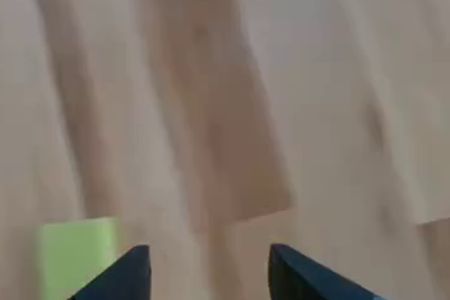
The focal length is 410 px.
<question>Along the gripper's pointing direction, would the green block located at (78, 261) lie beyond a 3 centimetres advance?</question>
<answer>yes</answer>
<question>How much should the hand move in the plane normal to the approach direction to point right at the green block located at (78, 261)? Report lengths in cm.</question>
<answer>To line the gripper up with the green block located at (78, 261) in its own frame, it should move 4.8 centimetres to the left and 2.9 centimetres down.</answer>
